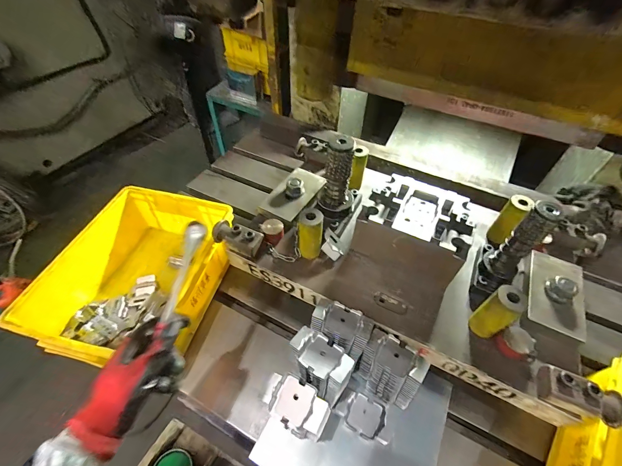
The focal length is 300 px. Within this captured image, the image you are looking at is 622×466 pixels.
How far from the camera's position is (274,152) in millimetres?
999

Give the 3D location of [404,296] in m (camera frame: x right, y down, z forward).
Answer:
(0.160, 0.110, 0.515)

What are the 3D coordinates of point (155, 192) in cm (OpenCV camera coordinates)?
(-35.2, -9.2, 68.0)

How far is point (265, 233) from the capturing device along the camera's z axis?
55.9cm

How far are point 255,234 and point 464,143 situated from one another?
40.24 inches

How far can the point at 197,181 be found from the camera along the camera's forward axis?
87.2 centimetres

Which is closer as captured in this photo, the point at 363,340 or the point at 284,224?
the point at 363,340

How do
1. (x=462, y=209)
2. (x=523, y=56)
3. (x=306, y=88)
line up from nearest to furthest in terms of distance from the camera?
(x=523, y=56)
(x=306, y=88)
(x=462, y=209)

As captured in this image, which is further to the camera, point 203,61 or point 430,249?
point 203,61

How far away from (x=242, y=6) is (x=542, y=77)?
0.287m

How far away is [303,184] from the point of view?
633 millimetres

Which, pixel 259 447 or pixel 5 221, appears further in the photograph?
pixel 5 221

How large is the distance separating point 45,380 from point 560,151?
250.1 cm

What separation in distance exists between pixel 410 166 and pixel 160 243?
712 millimetres

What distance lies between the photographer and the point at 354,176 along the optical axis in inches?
24.87

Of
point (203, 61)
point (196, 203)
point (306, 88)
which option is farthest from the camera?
point (203, 61)

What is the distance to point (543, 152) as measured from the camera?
101.4 centimetres

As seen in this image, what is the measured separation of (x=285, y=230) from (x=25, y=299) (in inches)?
17.86

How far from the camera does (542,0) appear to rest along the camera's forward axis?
18.9 centimetres

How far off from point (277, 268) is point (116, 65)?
2.559m

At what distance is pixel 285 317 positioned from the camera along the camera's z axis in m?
0.633

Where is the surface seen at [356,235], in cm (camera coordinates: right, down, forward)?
(9.4, 0.5, 61.4)

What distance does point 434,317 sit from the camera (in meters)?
0.489
